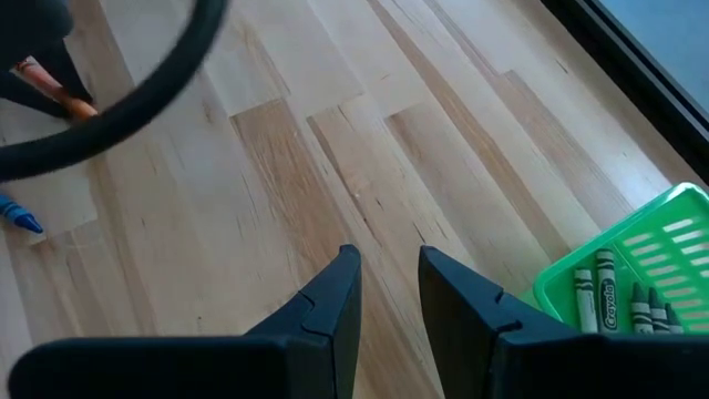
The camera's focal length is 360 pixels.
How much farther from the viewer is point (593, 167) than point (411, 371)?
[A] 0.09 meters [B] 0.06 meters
B

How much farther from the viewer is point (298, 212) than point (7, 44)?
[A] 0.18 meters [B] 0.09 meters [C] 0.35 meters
B

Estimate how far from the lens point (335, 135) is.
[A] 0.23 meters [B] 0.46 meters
A

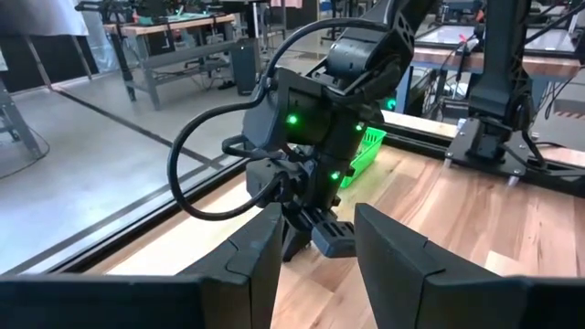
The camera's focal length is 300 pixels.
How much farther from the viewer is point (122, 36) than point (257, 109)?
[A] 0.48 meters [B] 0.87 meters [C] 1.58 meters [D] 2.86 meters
D

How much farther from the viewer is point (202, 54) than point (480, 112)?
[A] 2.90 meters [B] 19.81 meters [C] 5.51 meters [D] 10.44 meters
A

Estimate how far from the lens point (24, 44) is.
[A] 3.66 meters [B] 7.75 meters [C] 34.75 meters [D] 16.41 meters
A

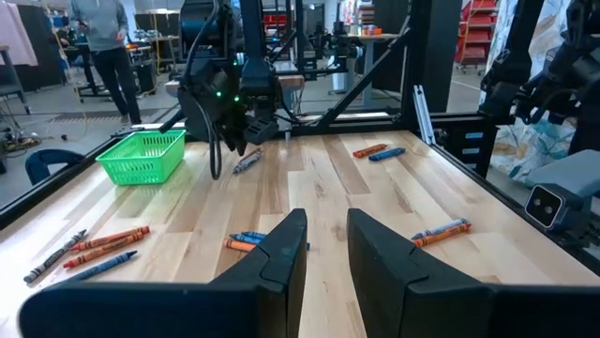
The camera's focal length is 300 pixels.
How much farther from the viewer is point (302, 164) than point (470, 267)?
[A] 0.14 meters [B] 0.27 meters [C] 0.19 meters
B

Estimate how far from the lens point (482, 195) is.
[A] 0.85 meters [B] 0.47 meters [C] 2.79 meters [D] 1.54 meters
B

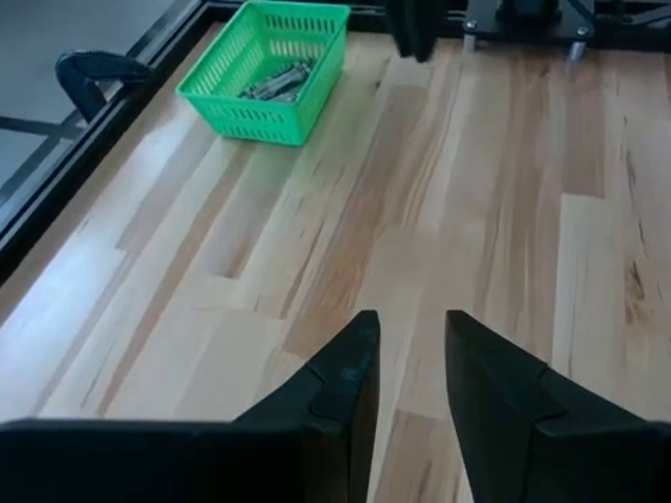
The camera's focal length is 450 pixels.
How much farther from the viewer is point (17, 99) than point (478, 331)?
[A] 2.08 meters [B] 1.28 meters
A

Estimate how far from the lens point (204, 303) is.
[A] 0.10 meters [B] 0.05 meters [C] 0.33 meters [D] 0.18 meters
C

